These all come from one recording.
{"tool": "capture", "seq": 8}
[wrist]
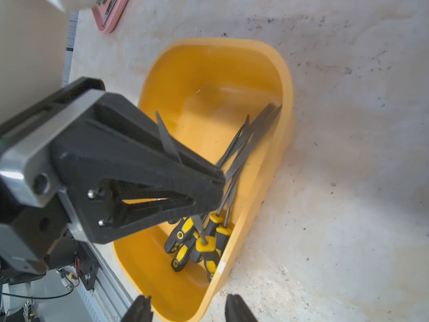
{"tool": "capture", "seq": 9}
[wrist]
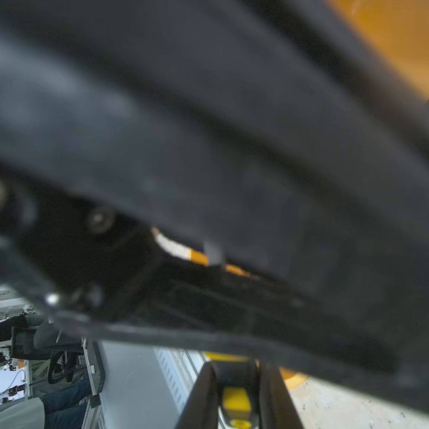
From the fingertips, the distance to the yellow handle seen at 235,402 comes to 0.017 meters.
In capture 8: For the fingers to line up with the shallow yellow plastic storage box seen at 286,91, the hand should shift 0.061 meters to the right.
